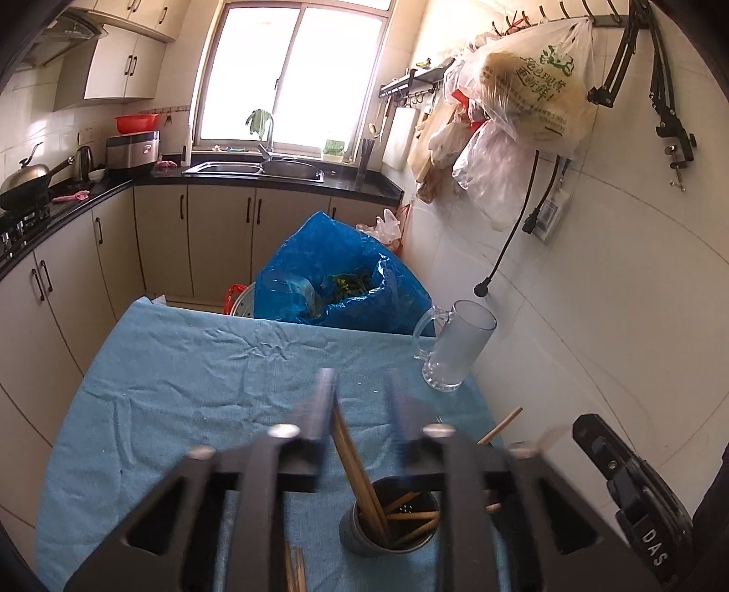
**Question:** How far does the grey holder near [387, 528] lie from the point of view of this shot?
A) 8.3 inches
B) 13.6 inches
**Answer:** A

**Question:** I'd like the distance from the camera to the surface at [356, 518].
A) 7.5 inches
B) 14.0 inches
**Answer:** A

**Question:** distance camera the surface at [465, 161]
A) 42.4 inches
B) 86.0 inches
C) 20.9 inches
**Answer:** C

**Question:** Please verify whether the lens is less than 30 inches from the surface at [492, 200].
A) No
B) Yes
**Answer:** B

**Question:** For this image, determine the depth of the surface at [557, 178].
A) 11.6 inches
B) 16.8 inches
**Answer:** B

